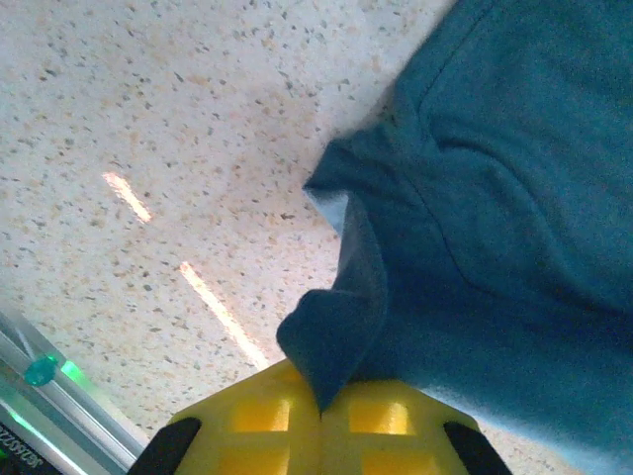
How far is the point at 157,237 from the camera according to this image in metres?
0.181

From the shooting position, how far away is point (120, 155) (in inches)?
6.62

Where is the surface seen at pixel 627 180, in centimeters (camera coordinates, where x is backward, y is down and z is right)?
(-18.9, -2.8, 15.5)

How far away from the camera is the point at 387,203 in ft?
0.598

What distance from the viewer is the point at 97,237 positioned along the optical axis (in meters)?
0.178

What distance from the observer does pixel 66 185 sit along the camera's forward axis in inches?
6.69

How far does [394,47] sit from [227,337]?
0.523ft

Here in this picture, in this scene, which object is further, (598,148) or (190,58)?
(598,148)

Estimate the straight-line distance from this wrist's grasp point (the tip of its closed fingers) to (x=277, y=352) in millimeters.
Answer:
117

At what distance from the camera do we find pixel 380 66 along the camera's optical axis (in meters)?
0.166

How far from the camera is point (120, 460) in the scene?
238 mm

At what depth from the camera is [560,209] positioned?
0.188 meters

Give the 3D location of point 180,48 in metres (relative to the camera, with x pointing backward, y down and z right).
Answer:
(-0.158, -0.078, -0.056)

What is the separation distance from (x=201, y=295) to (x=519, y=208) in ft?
0.531

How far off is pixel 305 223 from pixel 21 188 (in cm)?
12.7

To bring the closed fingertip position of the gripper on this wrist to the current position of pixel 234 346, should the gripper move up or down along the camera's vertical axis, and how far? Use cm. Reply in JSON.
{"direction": "down", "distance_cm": 2.3}

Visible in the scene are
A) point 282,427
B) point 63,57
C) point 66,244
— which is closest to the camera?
point 282,427

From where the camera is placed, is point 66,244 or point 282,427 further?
point 66,244

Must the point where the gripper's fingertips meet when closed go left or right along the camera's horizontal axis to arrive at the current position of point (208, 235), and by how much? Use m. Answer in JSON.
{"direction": "left", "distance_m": 0.053}

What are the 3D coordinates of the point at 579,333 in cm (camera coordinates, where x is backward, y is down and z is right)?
(-18.3, 4.7, 12.6)

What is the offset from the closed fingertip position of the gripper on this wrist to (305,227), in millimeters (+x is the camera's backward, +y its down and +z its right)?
(-92, -39, -7)

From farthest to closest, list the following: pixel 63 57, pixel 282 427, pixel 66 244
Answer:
pixel 66 244 > pixel 63 57 > pixel 282 427

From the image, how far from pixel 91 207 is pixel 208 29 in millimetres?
94

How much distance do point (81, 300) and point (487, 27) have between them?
226mm

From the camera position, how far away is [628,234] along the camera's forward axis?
19.5 centimetres

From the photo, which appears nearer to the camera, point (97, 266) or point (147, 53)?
point (147, 53)

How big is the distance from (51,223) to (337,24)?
15.5 cm
